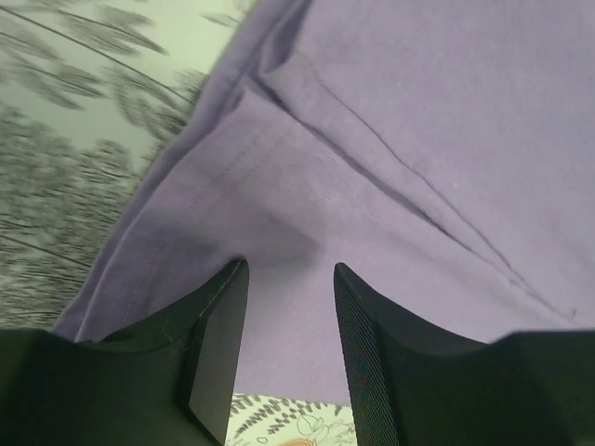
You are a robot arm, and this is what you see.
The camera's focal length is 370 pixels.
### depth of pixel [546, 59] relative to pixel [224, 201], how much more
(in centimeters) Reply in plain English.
Along the optical axis, pixel [546, 59] is offset behind pixel [224, 201] by 2.1 centimeters.

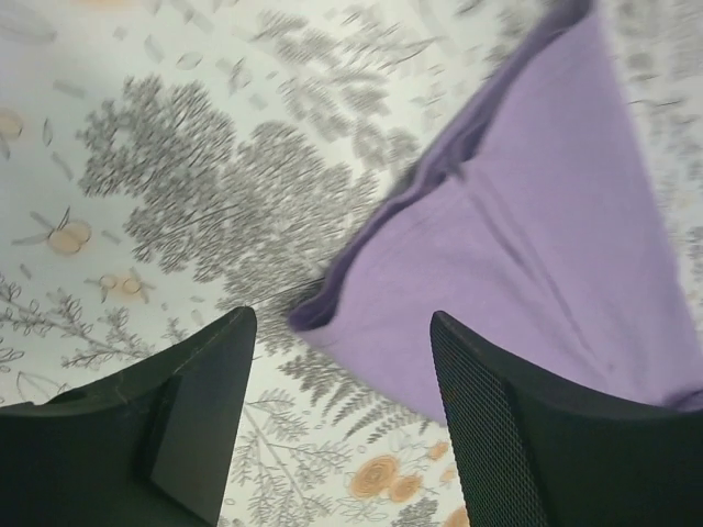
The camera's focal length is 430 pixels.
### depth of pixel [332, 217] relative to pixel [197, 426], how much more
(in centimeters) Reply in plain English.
Along the optical axis, pixel [332, 217] is offset behind pixel [197, 426] by 11.5 centimeters.

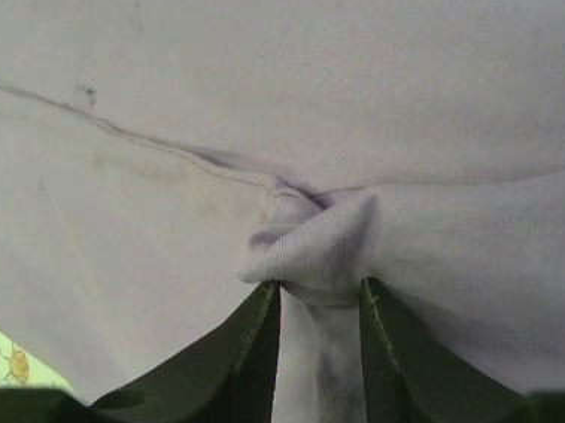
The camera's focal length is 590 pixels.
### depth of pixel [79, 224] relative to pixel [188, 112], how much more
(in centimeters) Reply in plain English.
Along the optical axis, pixel [79, 224] is offset behind pixel [188, 112] by 5.4 centimeters.

